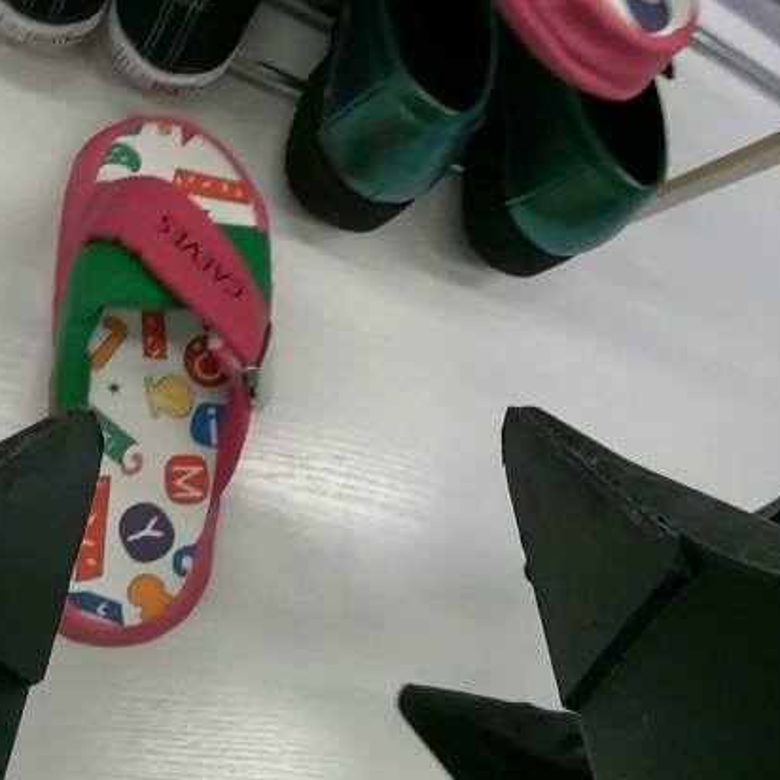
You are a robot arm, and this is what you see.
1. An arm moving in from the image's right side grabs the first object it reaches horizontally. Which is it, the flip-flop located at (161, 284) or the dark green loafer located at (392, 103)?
the dark green loafer
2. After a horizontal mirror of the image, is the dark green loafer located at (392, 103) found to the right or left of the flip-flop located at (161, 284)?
left
